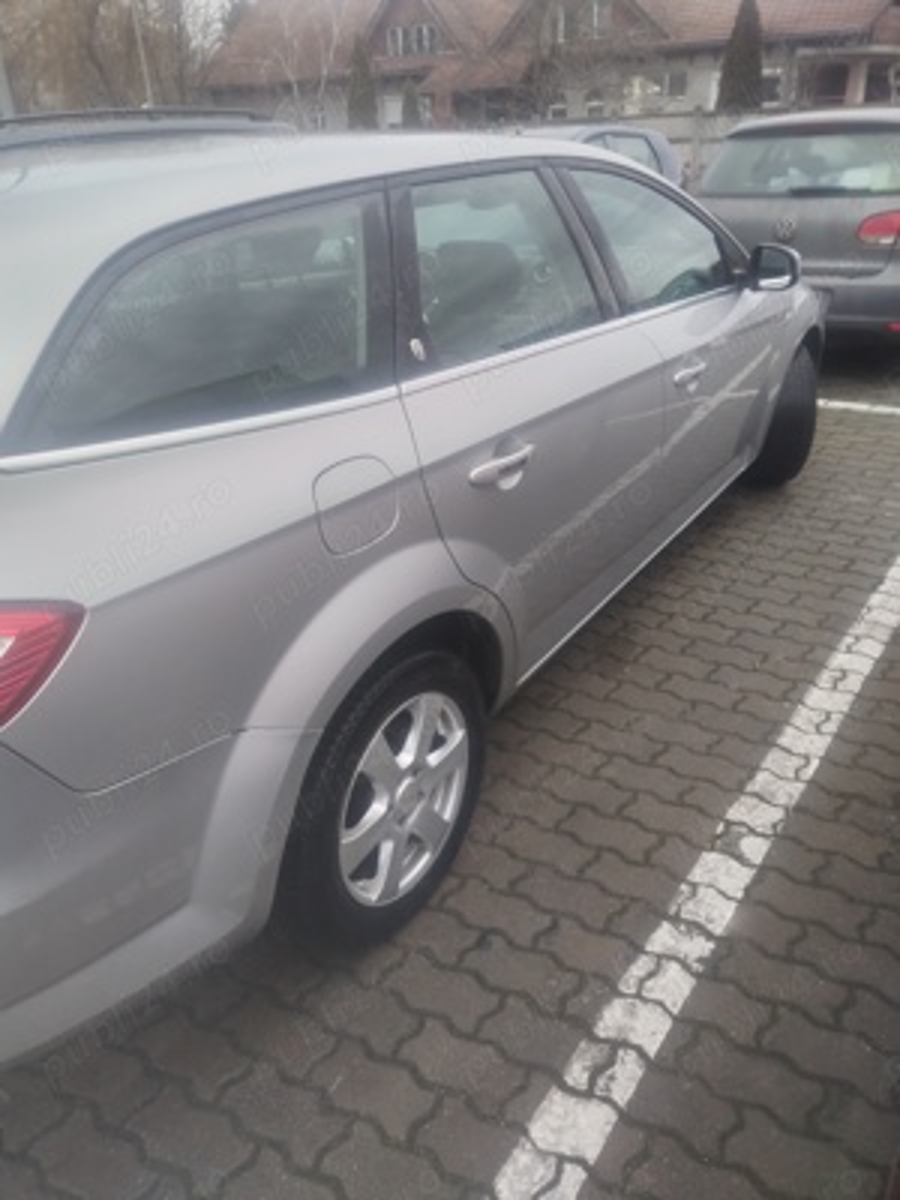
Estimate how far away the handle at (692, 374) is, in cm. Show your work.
Edges: (673, 383), (706, 366)
True size: about 10.1 cm
Size in pixels = sqrt((706 - 673)^2 + (383 - 366)^2) = 37 px
Focal length: about 900 px
Distance from the camera = focal length * true size / size in pixels = 900 * 10.1 / 37 = 245.7 cm
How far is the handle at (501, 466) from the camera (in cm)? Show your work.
Edges: (468, 480), (533, 454)
True size: about 13.3 cm
Size in pixels = sqrt((533 - 468)^2 + (480 - 454)^2) = 70 px
Distance from the camera = focal length * true size / size in pixels = 900 * 13.3 / 70 = 171.0 cm
